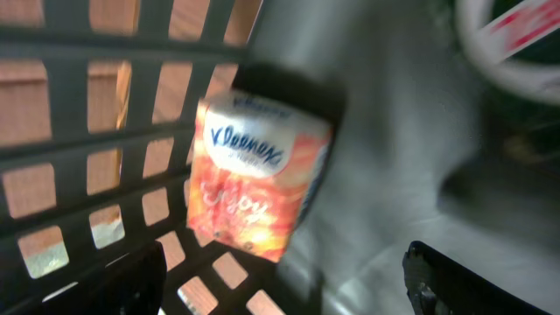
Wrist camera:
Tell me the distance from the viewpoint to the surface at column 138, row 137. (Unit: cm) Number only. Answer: 11.3
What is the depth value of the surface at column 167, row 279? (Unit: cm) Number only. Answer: 14.8
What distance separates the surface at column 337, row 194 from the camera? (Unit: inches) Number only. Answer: 5.3
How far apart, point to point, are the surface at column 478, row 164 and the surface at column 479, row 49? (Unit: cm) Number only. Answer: 4.4
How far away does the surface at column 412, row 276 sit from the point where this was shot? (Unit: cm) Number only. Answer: 8.6
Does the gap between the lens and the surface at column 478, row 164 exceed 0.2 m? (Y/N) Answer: N
